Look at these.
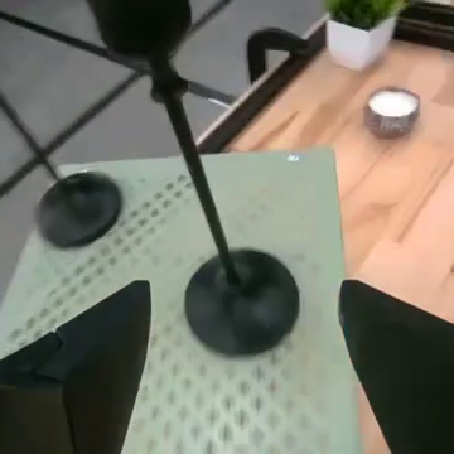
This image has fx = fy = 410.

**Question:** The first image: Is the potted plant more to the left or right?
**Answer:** Right.

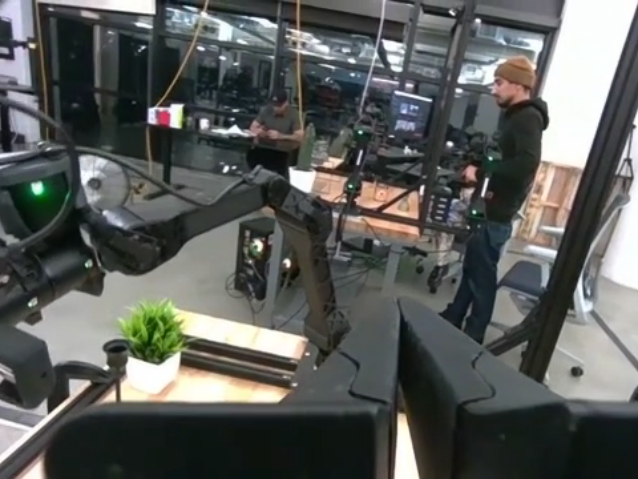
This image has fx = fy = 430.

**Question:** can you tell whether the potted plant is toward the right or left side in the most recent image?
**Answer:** Left.

